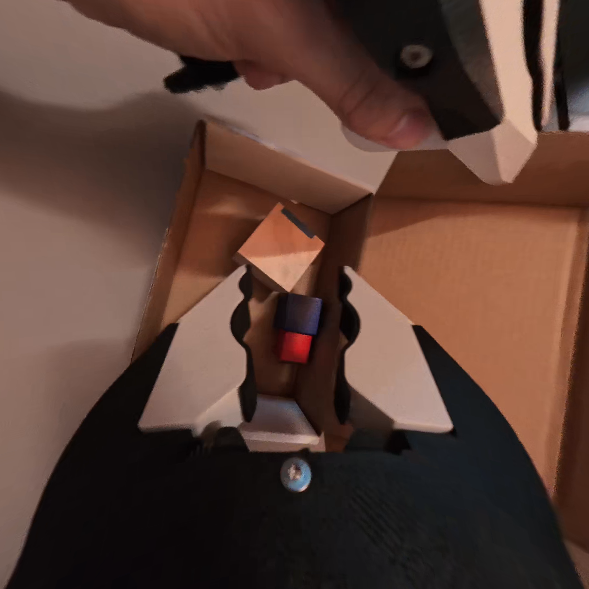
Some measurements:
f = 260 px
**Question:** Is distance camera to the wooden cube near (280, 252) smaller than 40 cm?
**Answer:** Yes

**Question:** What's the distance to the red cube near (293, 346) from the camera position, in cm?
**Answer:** Roughly 17.4 cm

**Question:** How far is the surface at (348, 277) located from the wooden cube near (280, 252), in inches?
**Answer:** Roughly 2.1 in

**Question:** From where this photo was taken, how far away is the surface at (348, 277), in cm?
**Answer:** Roughly 12.2 cm

